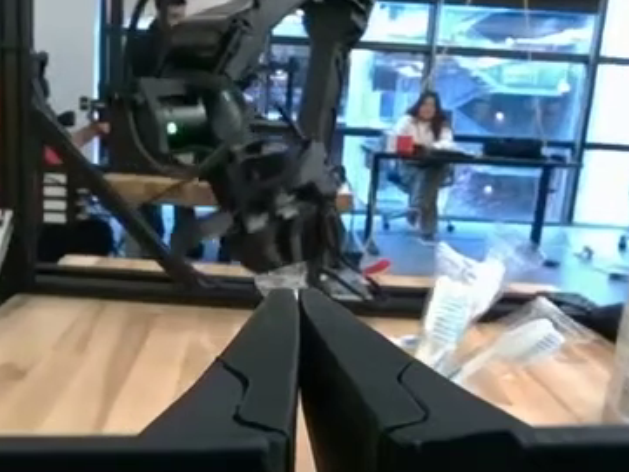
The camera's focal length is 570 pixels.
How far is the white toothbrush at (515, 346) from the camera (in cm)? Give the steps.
True span ≈ 4.9 cm
Edges: (463, 364), (558, 332)
Span in the image = √((558 − 463)² + (364 − 332)²) = 100 px
Distance from the camera = focal length × true span / span in the image = 570 × 4.9 / 100 = 27.9 cm
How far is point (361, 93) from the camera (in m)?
4.52
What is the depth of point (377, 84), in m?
4.51
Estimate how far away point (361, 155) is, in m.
4.35
